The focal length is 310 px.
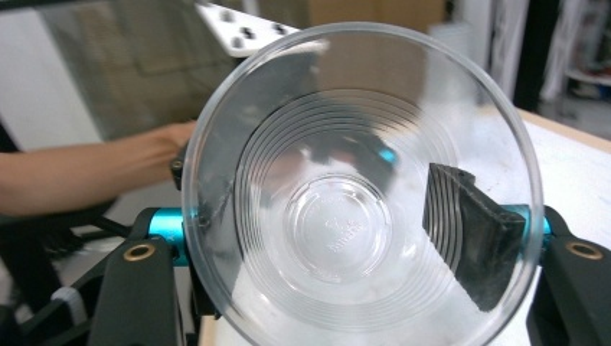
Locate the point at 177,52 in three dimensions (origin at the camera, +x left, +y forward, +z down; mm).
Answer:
(862, 2124, -827)

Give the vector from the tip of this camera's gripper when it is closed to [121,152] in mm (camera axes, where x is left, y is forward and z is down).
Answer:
(231, 267, -35)

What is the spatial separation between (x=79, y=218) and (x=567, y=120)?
8.191 feet

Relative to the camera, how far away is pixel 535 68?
4.048ft

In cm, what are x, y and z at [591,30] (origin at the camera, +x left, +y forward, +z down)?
(-197.8, 214.6, -98.3)

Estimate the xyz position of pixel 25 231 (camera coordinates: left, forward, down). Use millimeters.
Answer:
(384, 427, 79)

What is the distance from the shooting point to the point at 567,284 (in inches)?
2.25

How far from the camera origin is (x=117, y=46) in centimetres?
205.4

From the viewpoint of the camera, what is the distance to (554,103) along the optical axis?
1.35 metres

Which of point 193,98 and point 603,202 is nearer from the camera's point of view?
point 603,202

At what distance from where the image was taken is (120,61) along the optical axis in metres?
2.09

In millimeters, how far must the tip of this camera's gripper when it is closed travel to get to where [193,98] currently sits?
2375

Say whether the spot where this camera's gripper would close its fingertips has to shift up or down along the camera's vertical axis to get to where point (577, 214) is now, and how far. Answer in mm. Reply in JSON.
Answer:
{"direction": "down", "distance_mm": 33}

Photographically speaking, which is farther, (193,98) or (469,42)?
(193,98)

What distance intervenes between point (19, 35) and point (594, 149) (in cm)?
278.3

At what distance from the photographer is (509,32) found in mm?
1179

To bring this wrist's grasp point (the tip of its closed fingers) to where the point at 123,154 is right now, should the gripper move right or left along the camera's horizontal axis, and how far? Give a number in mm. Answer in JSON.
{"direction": "left", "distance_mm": 229}

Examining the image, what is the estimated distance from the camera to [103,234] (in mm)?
1908

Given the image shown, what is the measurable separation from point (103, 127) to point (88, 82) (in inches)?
12.80

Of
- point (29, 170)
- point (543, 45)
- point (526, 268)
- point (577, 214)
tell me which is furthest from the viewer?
point (543, 45)

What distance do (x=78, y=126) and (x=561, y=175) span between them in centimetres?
273.3

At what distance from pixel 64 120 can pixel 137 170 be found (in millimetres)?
2411

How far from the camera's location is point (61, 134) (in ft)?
7.42

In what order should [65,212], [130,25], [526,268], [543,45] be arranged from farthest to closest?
1. [130,25]
2. [543,45]
3. [65,212]
4. [526,268]

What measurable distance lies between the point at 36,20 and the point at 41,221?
225.0 centimetres

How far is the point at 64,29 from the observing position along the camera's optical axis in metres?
1.96

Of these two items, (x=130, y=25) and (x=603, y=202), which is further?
(x=130, y=25)
